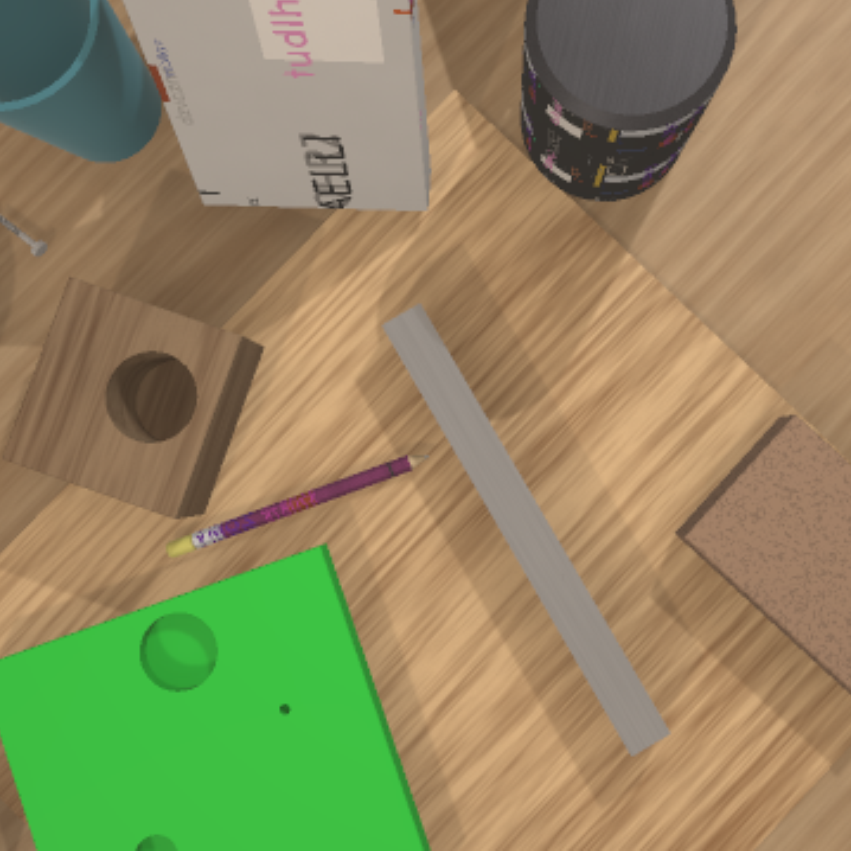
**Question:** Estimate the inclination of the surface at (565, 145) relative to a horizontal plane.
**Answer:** about 90°

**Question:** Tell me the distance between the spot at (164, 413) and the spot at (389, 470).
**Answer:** about 4.0 inches

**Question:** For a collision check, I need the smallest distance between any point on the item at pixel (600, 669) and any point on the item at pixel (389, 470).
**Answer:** about 0.4 inches

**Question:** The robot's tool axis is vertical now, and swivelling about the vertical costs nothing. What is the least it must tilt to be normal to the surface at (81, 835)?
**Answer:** about 0°

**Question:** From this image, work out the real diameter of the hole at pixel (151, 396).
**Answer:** about 1.5 inches

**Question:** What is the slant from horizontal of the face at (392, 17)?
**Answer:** about 67°

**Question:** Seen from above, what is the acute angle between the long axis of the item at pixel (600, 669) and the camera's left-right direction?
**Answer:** about 60°

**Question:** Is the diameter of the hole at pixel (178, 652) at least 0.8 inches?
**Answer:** yes

